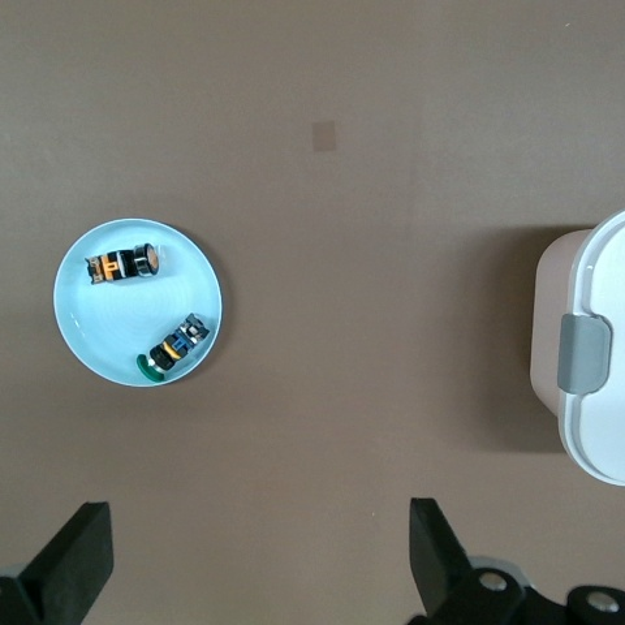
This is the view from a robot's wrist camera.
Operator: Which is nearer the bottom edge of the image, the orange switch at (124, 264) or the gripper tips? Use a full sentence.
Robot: The gripper tips are nearer the bottom of the image than the orange switch at (124, 264).
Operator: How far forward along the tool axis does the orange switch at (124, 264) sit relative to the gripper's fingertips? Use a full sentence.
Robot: Along the tool axis, the orange switch at (124, 264) sits beyond the tool tip by 14.5 in.
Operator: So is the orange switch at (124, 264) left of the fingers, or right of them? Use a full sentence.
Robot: The side of the gripper that the orange switch at (124, 264) is on is the left.
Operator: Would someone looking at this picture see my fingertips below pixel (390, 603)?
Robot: No.
